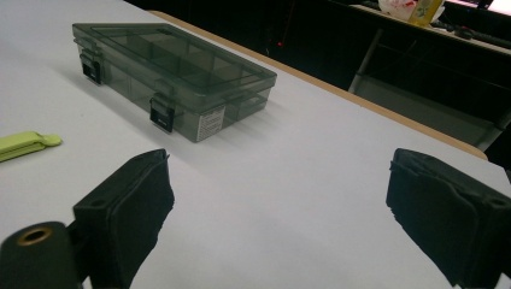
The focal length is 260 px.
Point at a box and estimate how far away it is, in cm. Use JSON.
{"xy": [171, 75], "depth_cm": 23.8}
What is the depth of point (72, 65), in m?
0.32
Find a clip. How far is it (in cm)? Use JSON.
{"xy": [28, 145], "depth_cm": 19.0}
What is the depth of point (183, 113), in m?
0.24
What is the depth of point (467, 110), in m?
1.52
